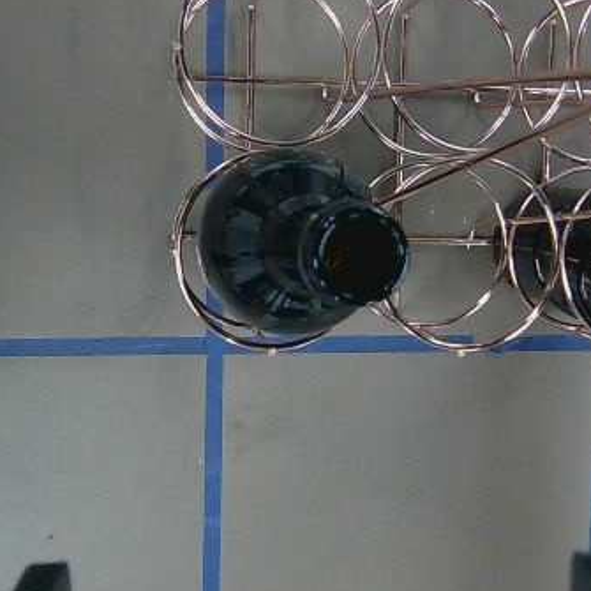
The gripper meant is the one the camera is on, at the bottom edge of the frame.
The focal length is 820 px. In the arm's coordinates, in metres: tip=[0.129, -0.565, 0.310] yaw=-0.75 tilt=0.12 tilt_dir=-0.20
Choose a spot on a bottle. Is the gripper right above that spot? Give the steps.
Bottle: at (299, 247)
Going straight down, the gripper lands at: (220, 360)
Error right in the picture ≈ 0.007 m
Error up in the picture ≈ 0.064 m
Picture right, in the arm's axes = (cos(yaw), sin(yaw)) = (cos(-0.75), sin(-0.75)) = (0.732, -0.682)
Picture up, in the arm's axes = (-sin(yaw), cos(yaw)) = (0.682, 0.732)
Move = error right × picture right + error up × picture up = 0.007 × (0.732, -0.682) + 0.064 × (0.682, 0.732) = (0.049, 0.042) m
New position = tip + move = (0.129, -0.565) + (0.049, 0.042) = (0.178, -0.523) m
Distance to move = √(0.049² + 0.042²) = 0.065 m
Lined up (within 0.02 m)? 0.065 ≥ 0.02, so no
